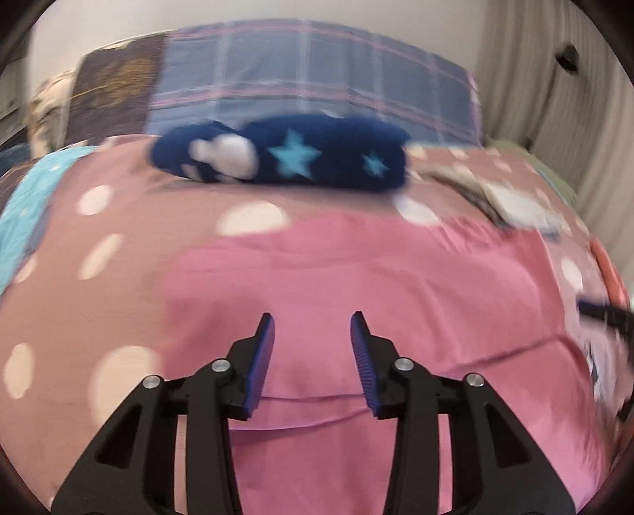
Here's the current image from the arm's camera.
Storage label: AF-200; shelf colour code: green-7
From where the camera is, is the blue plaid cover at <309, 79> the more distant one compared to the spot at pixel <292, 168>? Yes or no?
Yes
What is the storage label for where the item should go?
The storage label is AF-200.
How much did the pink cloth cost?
The photo can't show what the pink cloth cost.
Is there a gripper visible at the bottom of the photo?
Yes, a black one.
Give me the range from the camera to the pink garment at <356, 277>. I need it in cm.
19.9 centimetres, roughly.
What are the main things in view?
Pink cloth, polka-dot bedcover, dark blue item with stars, blue plaid cloth, curtain, gripper fingers
